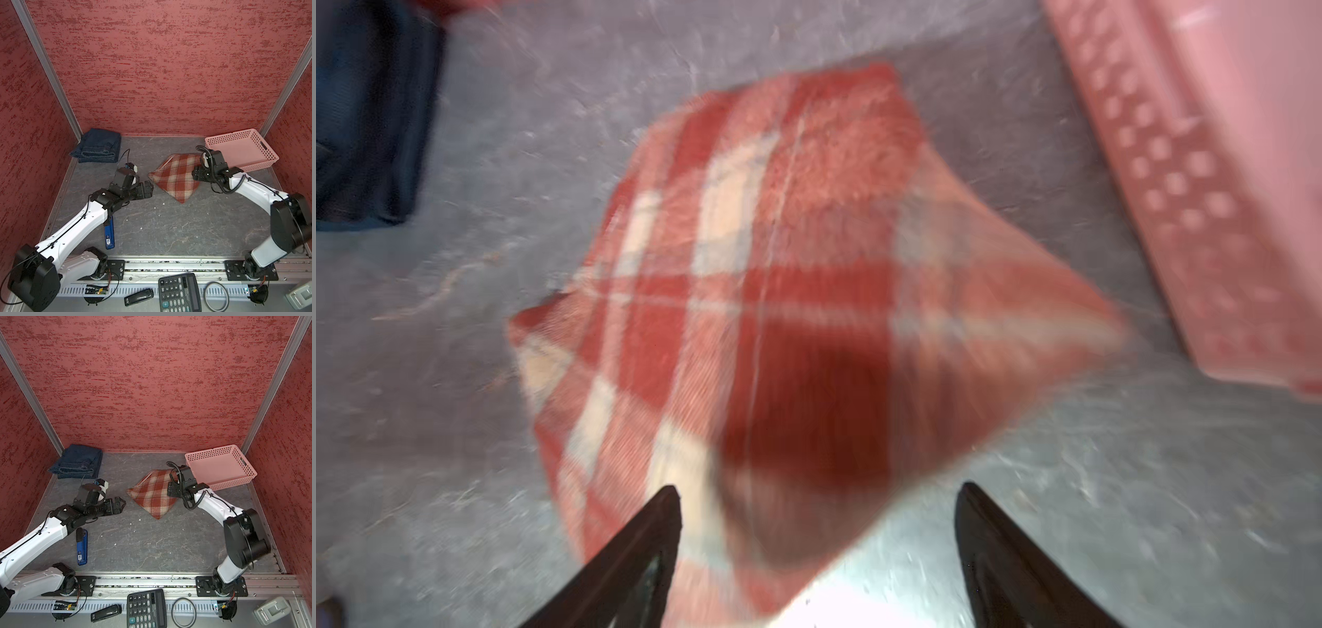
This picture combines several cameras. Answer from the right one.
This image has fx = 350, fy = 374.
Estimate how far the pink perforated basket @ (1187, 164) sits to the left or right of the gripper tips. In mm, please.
137 mm to the right
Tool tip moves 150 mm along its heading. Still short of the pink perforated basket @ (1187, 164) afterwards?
no
